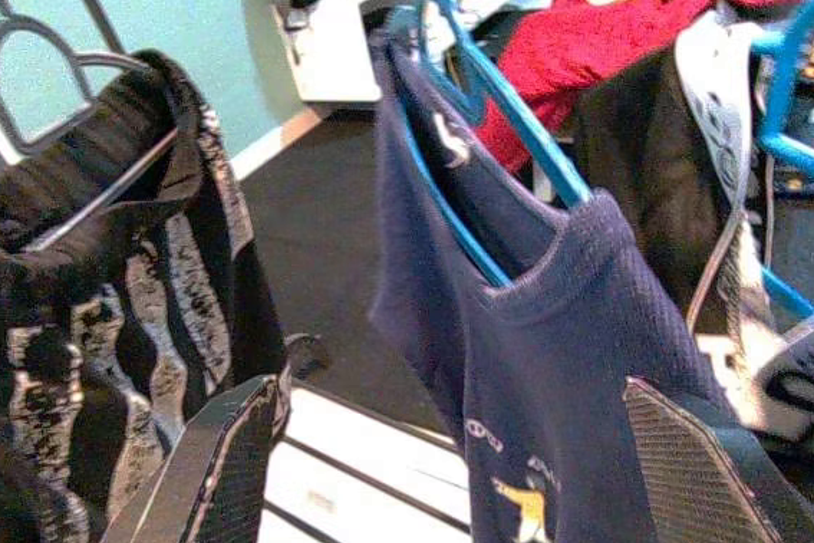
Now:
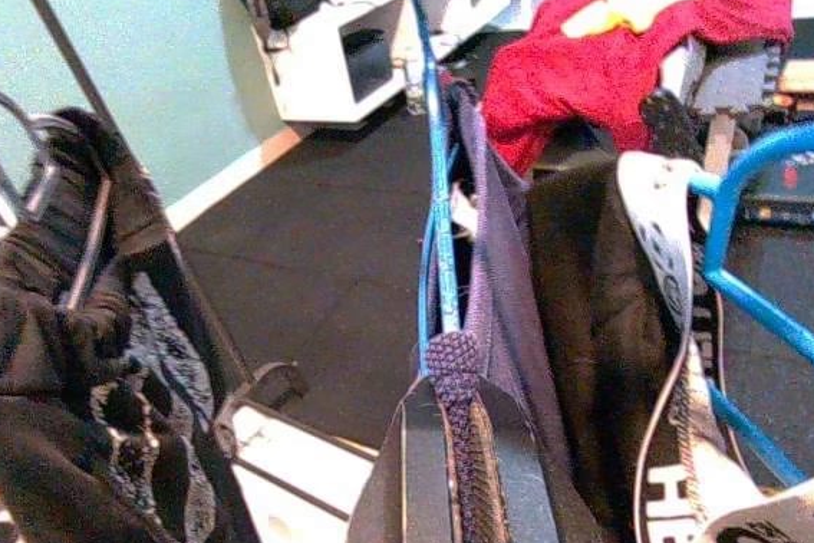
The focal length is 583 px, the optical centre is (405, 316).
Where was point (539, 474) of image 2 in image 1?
moved
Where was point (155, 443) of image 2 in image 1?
moved
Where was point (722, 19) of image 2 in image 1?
out of view
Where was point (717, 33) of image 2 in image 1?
out of view
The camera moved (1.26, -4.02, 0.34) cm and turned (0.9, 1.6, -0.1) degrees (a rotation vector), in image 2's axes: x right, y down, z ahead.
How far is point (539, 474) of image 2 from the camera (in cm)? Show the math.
Same point in image 1: it moved, so can't triangulate
Estimated depth: about 7.6 cm
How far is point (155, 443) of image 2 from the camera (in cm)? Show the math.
Same point in image 1: it moved, so can't triangulate
Estimated depth: about 35.4 cm
